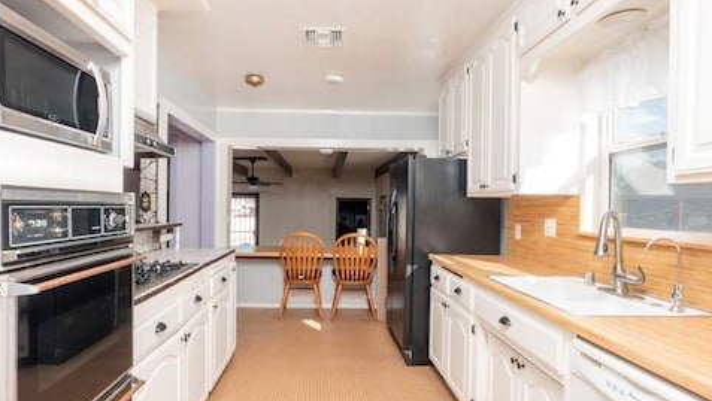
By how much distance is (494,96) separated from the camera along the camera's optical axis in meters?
2.53

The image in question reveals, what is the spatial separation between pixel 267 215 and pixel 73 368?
812 cm

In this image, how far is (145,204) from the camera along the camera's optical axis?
275 centimetres

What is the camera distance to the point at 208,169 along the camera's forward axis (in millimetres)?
4115

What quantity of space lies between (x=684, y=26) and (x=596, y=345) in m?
0.93

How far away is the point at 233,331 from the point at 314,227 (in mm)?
6142

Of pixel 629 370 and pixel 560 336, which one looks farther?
pixel 560 336

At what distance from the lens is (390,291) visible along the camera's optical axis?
3.70 metres

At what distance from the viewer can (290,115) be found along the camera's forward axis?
4267mm

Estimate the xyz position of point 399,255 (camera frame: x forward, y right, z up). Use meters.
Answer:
(3.32, 0.34, -0.46)

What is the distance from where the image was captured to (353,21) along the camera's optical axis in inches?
94.3

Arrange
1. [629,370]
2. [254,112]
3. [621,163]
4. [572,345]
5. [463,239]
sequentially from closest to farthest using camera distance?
[629,370]
[572,345]
[621,163]
[463,239]
[254,112]

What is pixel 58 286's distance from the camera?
2.96ft

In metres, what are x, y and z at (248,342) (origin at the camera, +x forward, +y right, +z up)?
(3.44, -0.95, -1.25)

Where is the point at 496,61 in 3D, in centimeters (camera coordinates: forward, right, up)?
(250, 82, 81)

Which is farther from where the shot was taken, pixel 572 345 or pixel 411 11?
pixel 411 11

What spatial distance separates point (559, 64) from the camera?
223cm

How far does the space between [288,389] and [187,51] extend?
93.7 inches

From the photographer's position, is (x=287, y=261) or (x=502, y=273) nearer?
(x=502, y=273)

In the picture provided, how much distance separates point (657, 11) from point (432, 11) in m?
1.05

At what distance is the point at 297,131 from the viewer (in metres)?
4.26

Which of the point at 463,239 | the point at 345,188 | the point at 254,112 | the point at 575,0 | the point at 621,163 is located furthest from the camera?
the point at 345,188

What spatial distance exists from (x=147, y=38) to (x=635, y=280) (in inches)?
95.3
